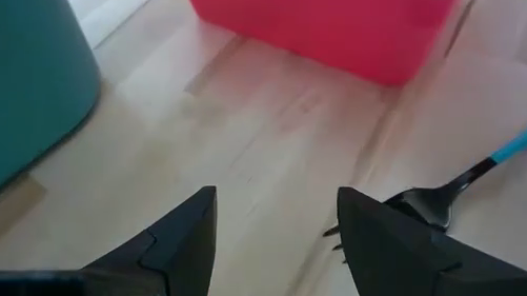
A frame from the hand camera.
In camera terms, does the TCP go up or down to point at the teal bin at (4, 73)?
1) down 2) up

2

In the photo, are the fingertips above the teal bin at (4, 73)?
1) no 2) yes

1

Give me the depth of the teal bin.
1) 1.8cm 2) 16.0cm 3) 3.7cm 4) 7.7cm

2

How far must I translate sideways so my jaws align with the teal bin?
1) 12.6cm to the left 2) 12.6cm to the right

1

